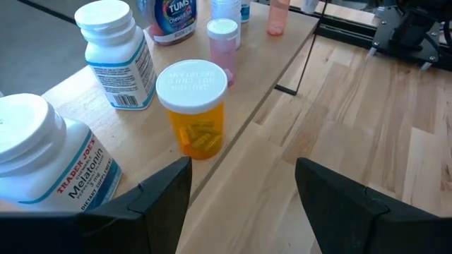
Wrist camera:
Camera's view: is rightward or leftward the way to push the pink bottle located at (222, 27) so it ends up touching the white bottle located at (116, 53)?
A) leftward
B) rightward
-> A
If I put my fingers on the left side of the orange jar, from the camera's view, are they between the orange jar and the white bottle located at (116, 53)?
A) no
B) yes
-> B
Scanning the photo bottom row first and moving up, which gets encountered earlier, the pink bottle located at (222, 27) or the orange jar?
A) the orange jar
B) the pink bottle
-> A
